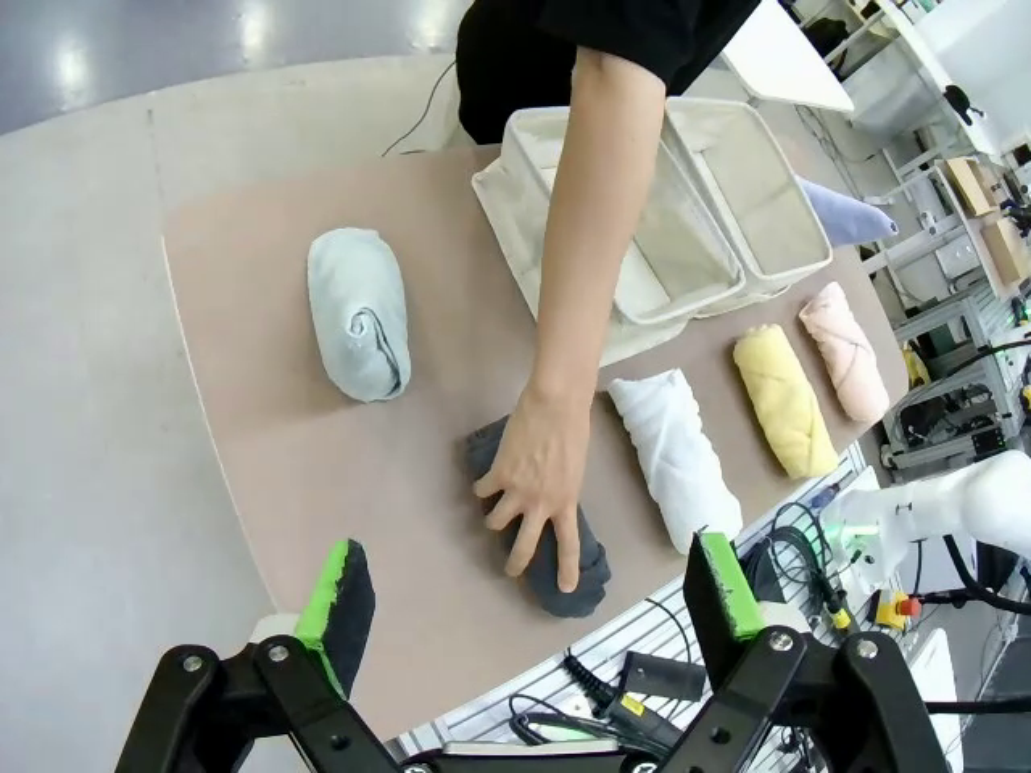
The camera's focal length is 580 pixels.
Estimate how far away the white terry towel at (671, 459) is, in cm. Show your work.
True span ≈ 8.2 cm
Edges: (643, 472), (710, 444)
Span in the image = sqrt((710 - 643)^2 + (472 - 444)^2) = 73 px
Distance = focal length * true span / span in the image = 580 * 8.2 / 73 = 65.2 cm
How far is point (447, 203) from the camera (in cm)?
67.0
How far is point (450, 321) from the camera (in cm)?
63.2
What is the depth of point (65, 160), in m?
1.262
